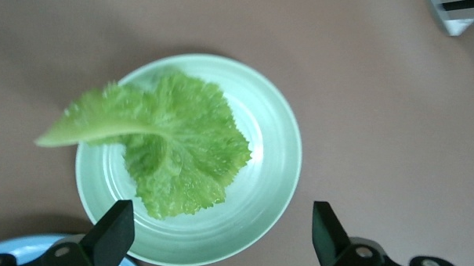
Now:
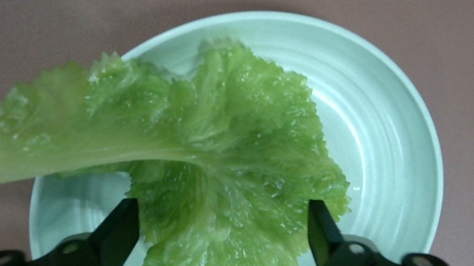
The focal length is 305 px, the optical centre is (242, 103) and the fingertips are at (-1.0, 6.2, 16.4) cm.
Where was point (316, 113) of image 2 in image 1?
[227, 105]
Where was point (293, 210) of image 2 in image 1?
[220, 161]
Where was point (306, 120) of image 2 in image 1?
[222, 109]
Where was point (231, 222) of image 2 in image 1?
[182, 166]
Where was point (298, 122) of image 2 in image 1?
[217, 110]
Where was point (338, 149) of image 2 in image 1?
[242, 124]
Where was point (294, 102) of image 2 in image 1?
[213, 100]
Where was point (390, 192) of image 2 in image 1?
[273, 146]
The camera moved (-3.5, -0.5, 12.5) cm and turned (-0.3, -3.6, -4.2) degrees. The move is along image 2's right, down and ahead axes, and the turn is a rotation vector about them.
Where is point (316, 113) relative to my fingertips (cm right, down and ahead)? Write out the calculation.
Match in image 1: (227, 105)
Lens distortion: small
With the camera's turn undone = (227, 105) rotated by (0.3, 3.6, 4.2) degrees = (246, 103)
Parallax in x = 246 - 316 = -70 px
Pixels from centre = 246 - 242 = 4 px
Depth = (focal length * move right - pixels from centre * move ahead) / parallax = (305 * (-3.5) - 4 * 12.5) / (-70) = (-1067.5 - 50) / (-70) = -1117.5 / (-70) = 16.0 cm
Right of the camera = (x - centre x) * depth / focal length = (316 - 242) * 16.0 / 305 = 3.9 cm
Down from the camera = (y - centre y) * depth / focal length = (113 - 103) * 16.0 / 305 = 0.5 cm
Offset = (right, down, depth) - fingertips = (3.9, 0.5, 16.0) - (-1.0, 6.2, 16.4) = (4.9, -5.7, -0.4) cm
Is that point where the fingertips would close? no
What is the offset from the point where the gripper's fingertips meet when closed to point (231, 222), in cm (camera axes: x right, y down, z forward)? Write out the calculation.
Match in image 1: (182, 166)
Lens distortion: small
With the camera's turn undone = (182, 166) rotated by (0.3, 3.6, 4.2) degrees = (197, 160)
Parallax in y = 160 - 222 = -62 px
Pixels from centre = 160 - 103 = 57 px
Depth = (focal length * move down - pixels from centre * move ahead) / parallax = (305 * (-0.5) - 57 * 12.5) / (-62) = (-152.5 - 712.5) / (-62) = -865 / (-62) = 14.0 cm
Right of the camera = (x - centre x) * depth / focal length = (231 - 242) * 14.0 / 305 = -0.5 cm
Down from the camera = (y - centre y) * depth / focal length = (222 - 103) * 14.0 / 305 = 5.5 cm
Offset = (right, down, depth) - fingertips = (-0.5, 5.5, 14.0) - (-1.0, 6.2, 16.4) = (0.5, -0.7, -2.4) cm
Is that point where the fingertips would close? yes
